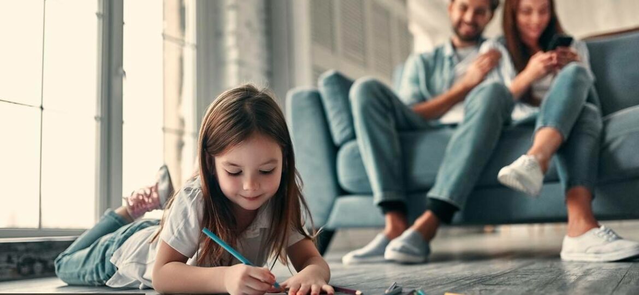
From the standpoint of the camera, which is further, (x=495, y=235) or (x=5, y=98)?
(x=495, y=235)

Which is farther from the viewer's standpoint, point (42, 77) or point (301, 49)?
point (301, 49)

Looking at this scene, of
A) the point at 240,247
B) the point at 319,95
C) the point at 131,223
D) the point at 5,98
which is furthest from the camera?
the point at 319,95

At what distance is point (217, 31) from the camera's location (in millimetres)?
3059

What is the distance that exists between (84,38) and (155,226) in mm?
1165

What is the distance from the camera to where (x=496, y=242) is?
3.57 m

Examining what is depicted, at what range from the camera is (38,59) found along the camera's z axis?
207 centimetres

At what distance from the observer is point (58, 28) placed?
2.17m

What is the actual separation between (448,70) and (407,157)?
1.81 ft

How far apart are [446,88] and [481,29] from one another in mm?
307

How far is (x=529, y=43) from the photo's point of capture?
228 centimetres

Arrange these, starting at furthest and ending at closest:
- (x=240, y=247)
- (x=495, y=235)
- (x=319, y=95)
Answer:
(x=495, y=235) → (x=319, y=95) → (x=240, y=247)

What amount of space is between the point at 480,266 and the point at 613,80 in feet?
3.50

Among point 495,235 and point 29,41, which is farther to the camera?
point 495,235

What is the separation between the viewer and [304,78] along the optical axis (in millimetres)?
3367

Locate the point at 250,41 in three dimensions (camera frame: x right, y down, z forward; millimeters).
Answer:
(-357, -549, 3215)

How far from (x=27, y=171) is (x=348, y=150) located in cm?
105

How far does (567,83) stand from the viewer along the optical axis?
1748 millimetres

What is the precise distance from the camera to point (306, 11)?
11.2 feet

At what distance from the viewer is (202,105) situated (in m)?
2.90

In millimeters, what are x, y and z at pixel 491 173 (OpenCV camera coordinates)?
(522, 80, 1883)

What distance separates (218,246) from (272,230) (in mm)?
109

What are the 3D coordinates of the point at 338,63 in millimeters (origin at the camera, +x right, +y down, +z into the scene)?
(116, -503, 3734)
